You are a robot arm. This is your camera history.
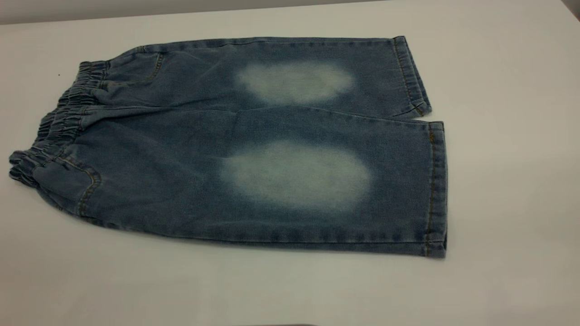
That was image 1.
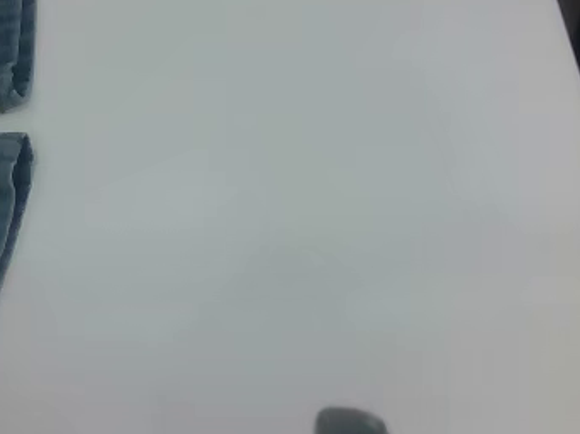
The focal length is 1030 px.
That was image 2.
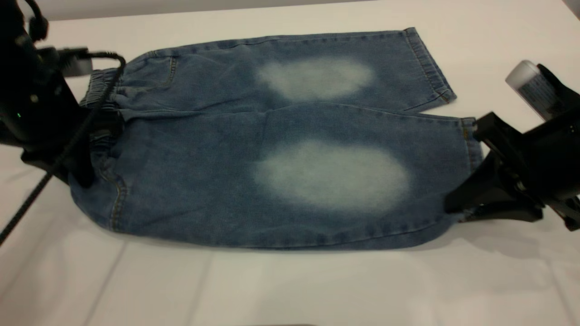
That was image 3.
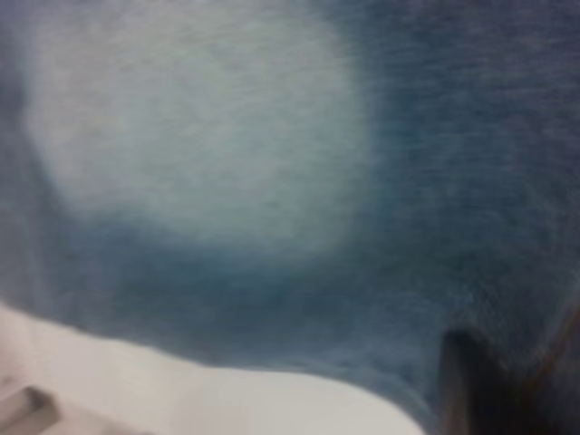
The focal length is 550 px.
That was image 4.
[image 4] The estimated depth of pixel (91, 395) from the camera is 36.2 centimeters.
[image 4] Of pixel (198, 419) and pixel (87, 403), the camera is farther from pixel (87, 403).
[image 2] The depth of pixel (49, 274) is 46.4 centimeters.
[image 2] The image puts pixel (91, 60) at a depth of 53.1 centimeters.
